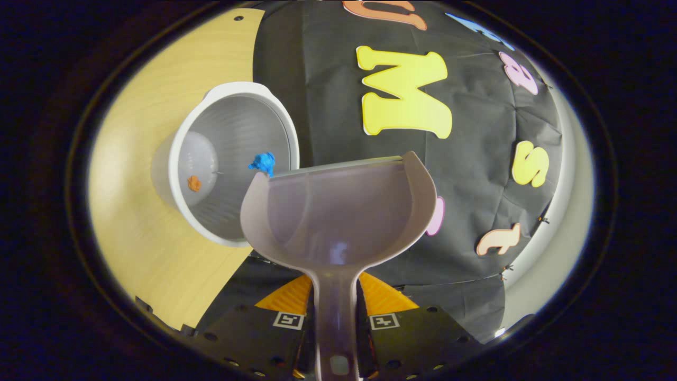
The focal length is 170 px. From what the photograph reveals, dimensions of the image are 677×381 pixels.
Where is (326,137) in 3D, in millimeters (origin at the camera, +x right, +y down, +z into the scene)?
(-41, -204, 504)

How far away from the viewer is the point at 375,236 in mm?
153

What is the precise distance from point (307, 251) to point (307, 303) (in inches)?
2.89

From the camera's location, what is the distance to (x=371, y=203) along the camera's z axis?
17.2 cm

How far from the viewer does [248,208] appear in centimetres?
16.0

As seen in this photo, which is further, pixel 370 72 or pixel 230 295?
pixel 230 295

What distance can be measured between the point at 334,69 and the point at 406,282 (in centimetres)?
103.2

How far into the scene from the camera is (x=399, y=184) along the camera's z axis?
0.177m

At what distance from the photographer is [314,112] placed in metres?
0.470

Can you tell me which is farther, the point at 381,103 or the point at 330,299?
the point at 381,103

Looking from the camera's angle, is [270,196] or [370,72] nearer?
[270,196]

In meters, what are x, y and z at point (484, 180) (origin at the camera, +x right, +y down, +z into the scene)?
(0.488, -0.056, 0.417)

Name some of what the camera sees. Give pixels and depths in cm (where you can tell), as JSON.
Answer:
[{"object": "black cloth wall", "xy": [476, 159], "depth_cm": 40.0}, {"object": "table", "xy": [137, 159]}, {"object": "bin", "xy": [232, 106]}, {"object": "blue scrap", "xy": [263, 162]}, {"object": "orange scrap", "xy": [194, 183]}, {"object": "dustpan", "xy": [338, 211], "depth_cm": 17.3}]

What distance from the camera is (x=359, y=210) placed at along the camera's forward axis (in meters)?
0.170

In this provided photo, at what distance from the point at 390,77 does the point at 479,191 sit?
50.9 cm

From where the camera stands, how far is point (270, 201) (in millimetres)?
191

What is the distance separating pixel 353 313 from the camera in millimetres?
78

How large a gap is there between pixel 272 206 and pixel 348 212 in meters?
0.089
